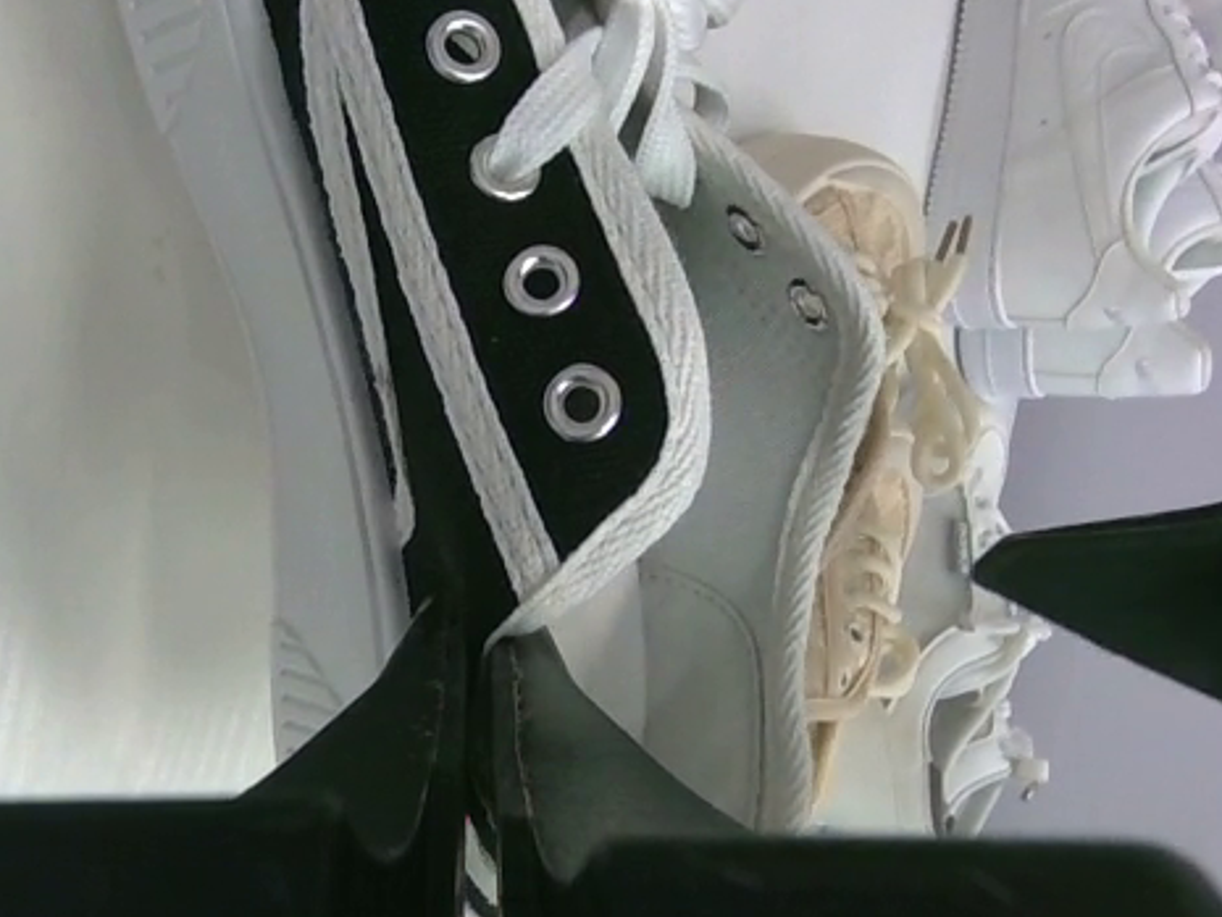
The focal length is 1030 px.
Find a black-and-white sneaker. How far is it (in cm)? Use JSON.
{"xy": [568, 356], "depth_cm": 12.2}
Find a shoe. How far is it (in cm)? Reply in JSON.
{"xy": [1081, 35], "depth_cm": 47.5}
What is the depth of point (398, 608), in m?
0.138
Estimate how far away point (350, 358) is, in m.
0.138
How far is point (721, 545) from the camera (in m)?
0.154
